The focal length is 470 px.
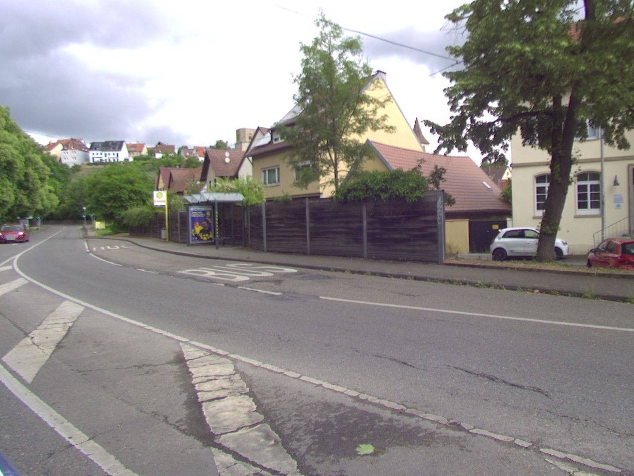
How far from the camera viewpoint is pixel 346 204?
16.0 metres

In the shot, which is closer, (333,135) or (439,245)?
(439,245)

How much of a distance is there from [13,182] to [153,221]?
1011 inches

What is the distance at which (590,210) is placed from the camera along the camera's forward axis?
885 inches

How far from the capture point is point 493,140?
46.4 feet

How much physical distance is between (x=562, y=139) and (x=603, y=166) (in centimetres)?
836

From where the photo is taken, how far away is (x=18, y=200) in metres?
61.0

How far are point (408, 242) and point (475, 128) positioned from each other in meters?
4.49

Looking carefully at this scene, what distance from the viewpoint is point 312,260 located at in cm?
1594

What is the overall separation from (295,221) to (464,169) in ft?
72.6

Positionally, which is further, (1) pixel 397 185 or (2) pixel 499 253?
(2) pixel 499 253

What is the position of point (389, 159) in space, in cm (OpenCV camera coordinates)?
(449, -469, 2852)

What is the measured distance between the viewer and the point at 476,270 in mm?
11748

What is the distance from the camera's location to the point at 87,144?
3694 centimetres

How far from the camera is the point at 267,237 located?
65.5ft

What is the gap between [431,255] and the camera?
43.6ft

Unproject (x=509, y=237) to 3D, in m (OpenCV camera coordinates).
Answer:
(9.24, -0.04, 21.81)

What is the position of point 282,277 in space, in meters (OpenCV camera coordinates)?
(-0.90, 1.05, 13.04)

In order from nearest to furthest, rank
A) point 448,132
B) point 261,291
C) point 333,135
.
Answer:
point 261,291 → point 448,132 → point 333,135

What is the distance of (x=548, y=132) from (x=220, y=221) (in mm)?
18618

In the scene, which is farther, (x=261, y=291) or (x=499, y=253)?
(x=499, y=253)

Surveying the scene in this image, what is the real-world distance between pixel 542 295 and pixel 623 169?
683 inches

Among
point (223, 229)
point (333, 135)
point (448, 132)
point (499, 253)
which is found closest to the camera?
point (448, 132)
